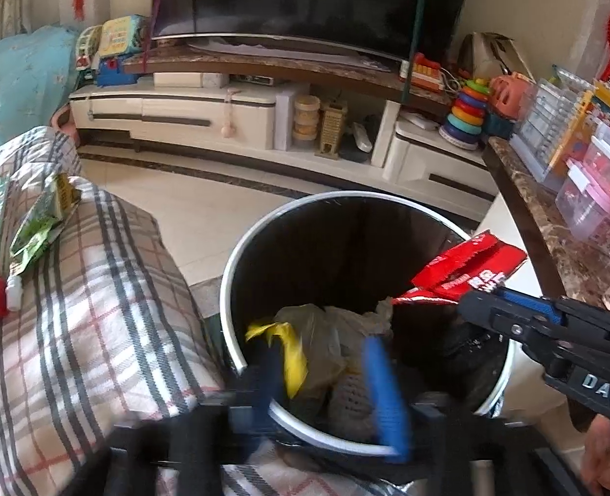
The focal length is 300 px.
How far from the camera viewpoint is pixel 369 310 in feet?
1.032

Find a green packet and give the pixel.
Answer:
[39, 232]

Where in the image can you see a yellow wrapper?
(289, 350)

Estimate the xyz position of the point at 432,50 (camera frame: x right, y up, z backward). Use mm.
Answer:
(411, 673, -787)

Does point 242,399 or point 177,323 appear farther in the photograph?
point 177,323

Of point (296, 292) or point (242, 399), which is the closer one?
point (242, 399)

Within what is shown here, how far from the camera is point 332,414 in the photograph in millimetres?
202

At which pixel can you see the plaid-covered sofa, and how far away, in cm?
[93, 317], 16.4 cm

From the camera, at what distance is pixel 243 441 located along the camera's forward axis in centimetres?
7.3

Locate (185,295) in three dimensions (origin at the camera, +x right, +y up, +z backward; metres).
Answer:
(-0.099, -0.038, -0.235)

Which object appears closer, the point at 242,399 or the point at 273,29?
the point at 242,399

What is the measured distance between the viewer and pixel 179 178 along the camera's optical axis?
1081mm

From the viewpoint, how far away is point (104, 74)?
3.297ft

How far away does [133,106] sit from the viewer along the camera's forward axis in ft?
3.324

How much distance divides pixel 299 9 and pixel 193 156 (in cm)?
71.3

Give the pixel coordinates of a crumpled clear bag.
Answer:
[327, 336]

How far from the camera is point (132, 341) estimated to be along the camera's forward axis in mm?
159

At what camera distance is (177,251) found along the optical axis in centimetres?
86.4

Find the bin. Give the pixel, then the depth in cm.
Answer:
[235, 282], 18.3 cm

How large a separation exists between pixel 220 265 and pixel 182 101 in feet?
2.104

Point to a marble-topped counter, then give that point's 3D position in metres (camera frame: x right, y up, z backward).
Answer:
(549, 238), at (0.380, 0.022, -0.359)

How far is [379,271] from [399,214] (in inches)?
2.75

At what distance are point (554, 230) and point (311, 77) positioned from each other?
0.787m
